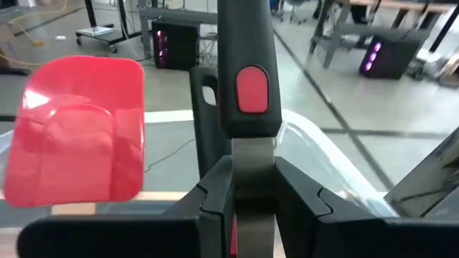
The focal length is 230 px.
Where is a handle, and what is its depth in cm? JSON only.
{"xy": [249, 96], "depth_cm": 9.4}
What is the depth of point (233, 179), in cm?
8.9
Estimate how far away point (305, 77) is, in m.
2.995
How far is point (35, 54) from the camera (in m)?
2.630
